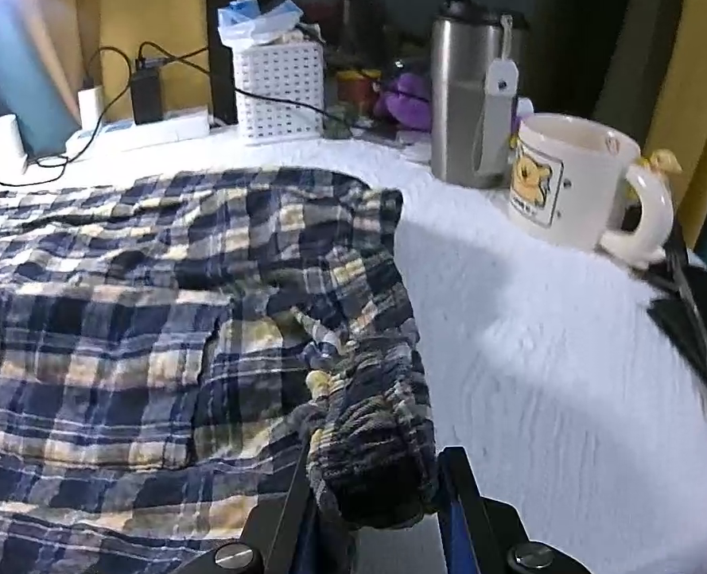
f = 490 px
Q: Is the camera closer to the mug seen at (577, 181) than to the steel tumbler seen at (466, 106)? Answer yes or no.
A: Yes
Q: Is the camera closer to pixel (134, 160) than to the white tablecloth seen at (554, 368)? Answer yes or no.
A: No
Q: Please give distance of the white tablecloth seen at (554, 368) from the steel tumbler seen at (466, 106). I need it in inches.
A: 9.3 in
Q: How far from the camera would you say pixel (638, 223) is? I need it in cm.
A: 31.9 cm
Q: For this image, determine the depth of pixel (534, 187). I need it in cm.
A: 33.5 cm
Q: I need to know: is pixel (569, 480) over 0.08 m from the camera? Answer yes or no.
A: Yes
